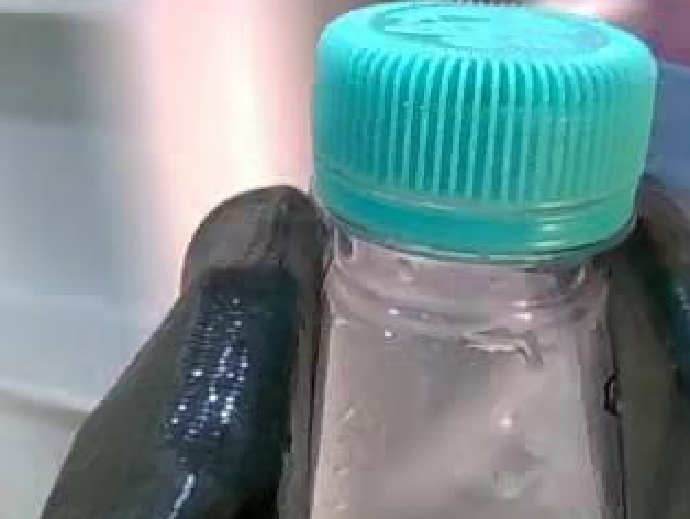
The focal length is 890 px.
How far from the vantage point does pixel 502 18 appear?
0.276ft

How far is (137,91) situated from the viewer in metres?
0.33

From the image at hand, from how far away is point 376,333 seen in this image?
0.288ft

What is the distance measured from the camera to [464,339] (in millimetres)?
86

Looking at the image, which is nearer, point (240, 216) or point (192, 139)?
point (240, 216)

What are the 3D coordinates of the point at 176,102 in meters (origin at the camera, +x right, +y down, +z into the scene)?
(-0.065, -0.062, 0.347)

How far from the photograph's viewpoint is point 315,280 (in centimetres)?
8.1

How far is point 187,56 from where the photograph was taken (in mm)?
342

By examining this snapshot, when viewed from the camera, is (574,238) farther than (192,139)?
No

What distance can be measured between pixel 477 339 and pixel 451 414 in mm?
10

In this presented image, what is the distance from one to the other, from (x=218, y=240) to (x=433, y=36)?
0.088 feet

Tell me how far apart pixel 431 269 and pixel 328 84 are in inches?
0.75

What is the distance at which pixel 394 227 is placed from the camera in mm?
78

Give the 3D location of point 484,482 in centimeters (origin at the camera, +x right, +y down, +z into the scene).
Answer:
(1.5, 2.3, 9.5)

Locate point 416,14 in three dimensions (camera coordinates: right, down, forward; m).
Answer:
(0.007, -0.024, 0.085)

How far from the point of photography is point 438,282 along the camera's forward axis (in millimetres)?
82

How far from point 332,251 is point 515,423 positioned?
0.084 ft

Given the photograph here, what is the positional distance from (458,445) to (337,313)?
19 mm

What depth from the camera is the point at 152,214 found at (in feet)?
1.19
